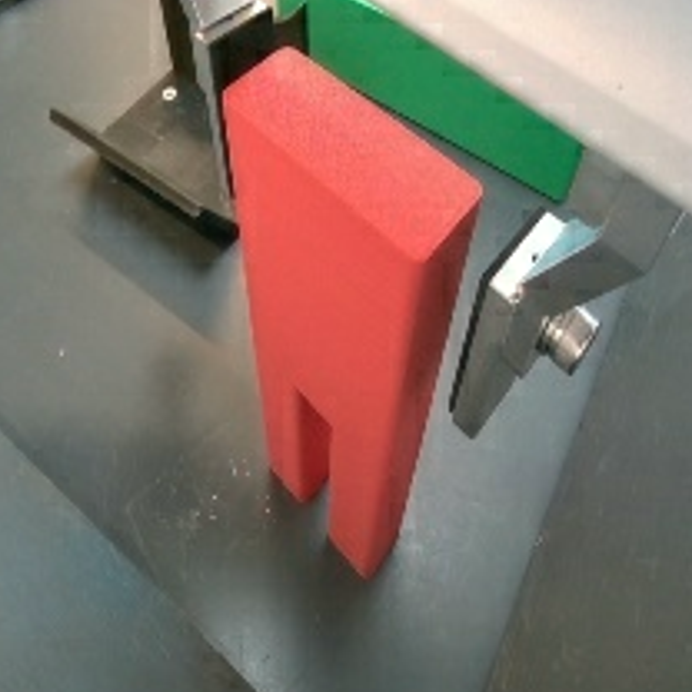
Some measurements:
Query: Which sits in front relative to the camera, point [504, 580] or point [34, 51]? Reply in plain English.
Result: The closer one is point [504, 580].
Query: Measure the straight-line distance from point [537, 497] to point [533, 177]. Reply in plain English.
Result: Somewhere around 16.6 centimeters.
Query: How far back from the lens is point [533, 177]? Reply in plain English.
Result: The camera is 33.8 centimeters from point [533, 177].
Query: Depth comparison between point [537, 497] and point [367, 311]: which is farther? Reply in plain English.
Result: Point [537, 497] is further.
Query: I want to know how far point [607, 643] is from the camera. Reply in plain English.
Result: 17.9 centimeters or so.
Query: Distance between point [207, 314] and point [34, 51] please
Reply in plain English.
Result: Looks like 25.6 centimeters.
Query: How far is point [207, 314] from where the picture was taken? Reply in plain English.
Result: The camera is 28.9 centimeters from point [207, 314].
